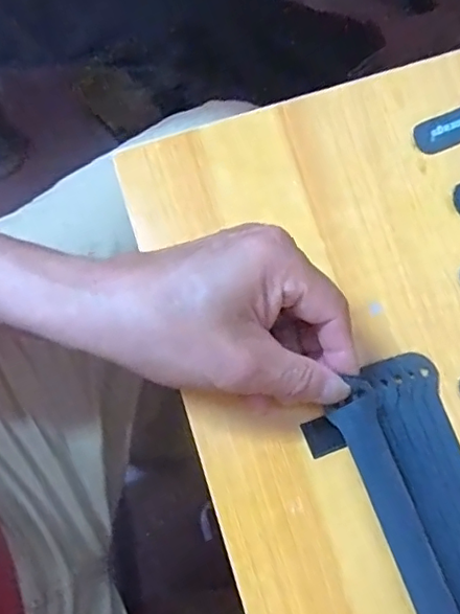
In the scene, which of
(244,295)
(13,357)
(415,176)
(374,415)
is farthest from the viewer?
(13,357)

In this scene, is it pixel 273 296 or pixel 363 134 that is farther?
pixel 363 134

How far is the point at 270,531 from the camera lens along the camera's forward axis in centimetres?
30.0

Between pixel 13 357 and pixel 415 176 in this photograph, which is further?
pixel 13 357

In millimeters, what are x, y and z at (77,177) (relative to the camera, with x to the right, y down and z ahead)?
(-103, -90, 441)

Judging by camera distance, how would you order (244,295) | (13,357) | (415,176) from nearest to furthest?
1. (244,295)
2. (415,176)
3. (13,357)

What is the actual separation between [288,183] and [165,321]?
5.41 inches

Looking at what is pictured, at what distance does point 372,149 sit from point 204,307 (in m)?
0.160

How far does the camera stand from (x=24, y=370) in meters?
0.391

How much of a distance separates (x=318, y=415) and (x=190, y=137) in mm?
177

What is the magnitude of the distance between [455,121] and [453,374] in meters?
0.148

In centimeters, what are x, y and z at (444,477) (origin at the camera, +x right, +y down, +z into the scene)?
(11.2, 8.9, 29.1)

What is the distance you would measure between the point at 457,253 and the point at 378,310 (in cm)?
5.5

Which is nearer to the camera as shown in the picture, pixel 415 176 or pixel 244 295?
pixel 244 295

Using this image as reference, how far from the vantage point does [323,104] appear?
0.349 metres

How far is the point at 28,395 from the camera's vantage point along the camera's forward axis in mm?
399

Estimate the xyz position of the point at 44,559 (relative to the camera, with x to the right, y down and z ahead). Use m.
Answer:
(-0.120, 0.168, 0.402)

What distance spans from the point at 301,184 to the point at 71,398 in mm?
204

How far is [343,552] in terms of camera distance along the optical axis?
0.290 meters

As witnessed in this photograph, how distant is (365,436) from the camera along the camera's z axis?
29.3cm

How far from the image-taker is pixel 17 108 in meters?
0.845

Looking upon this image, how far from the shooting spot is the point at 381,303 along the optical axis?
0.319 m

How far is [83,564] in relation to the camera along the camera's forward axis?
41.1 cm
